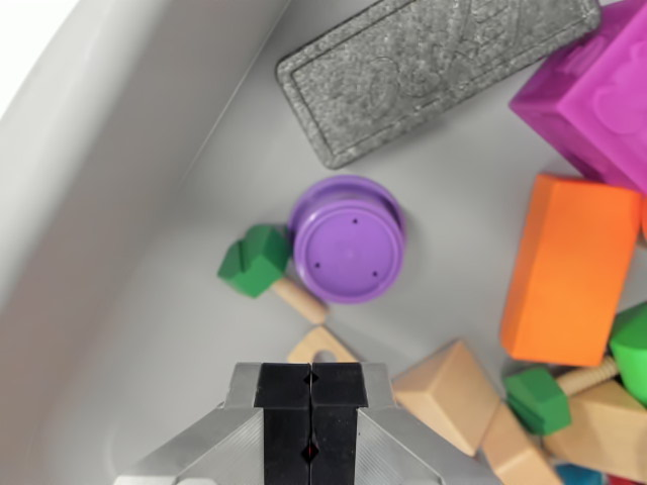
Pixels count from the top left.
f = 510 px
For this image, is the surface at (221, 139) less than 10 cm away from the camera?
no
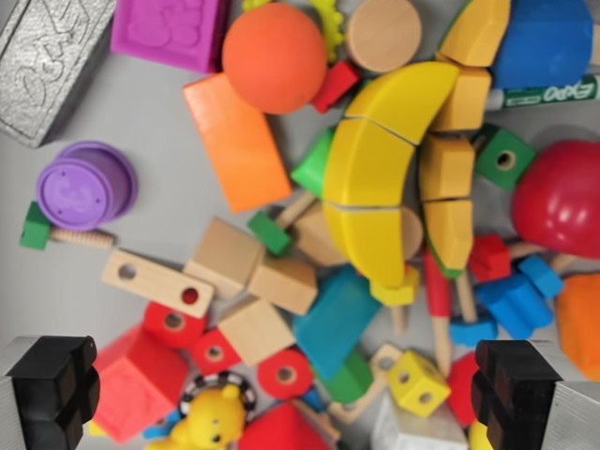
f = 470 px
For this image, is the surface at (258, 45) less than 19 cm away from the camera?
no
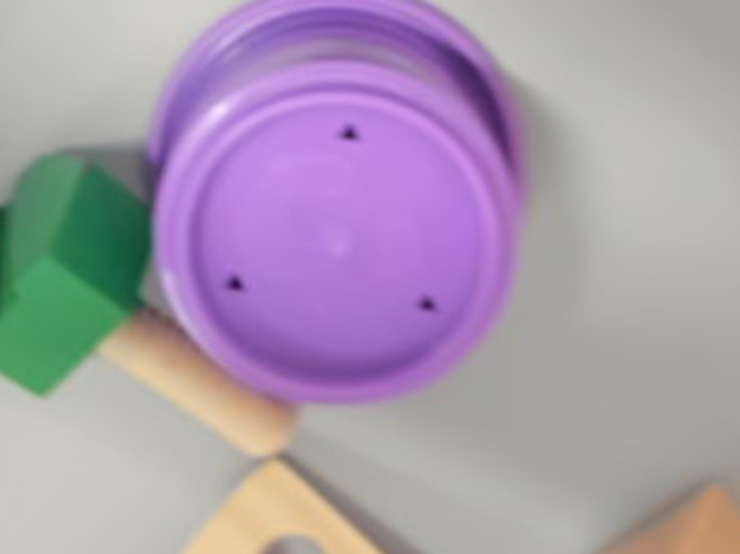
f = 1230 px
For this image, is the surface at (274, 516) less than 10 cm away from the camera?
no
